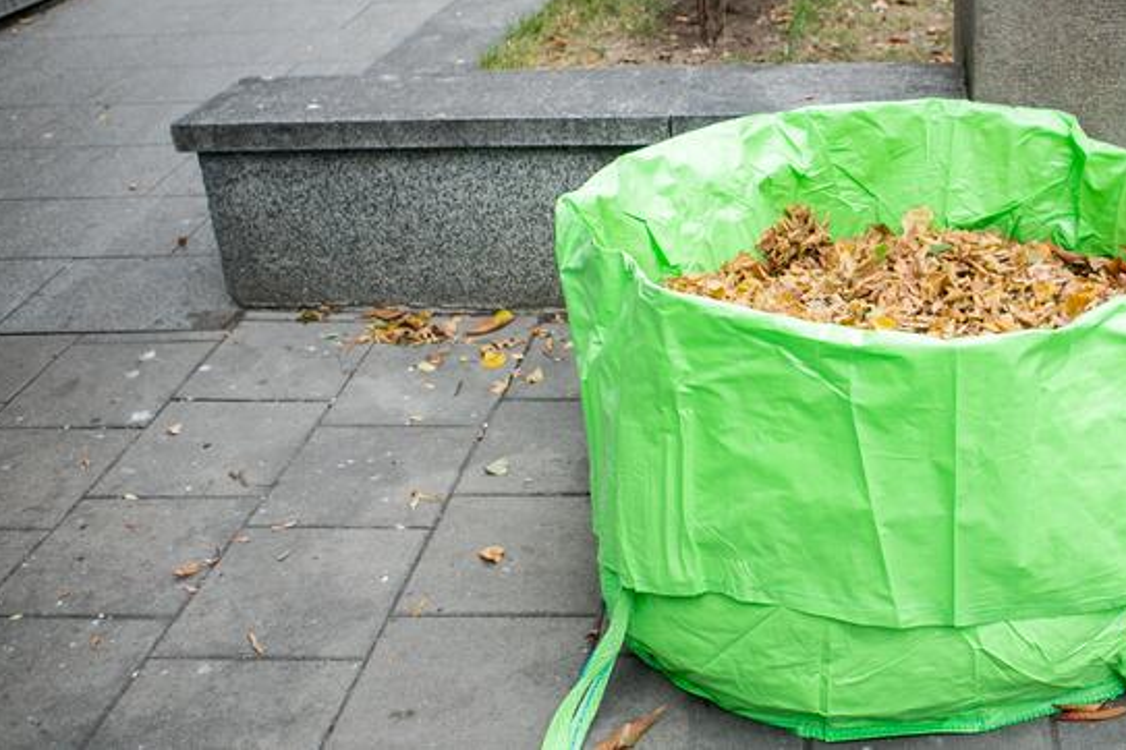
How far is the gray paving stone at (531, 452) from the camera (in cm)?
388.5
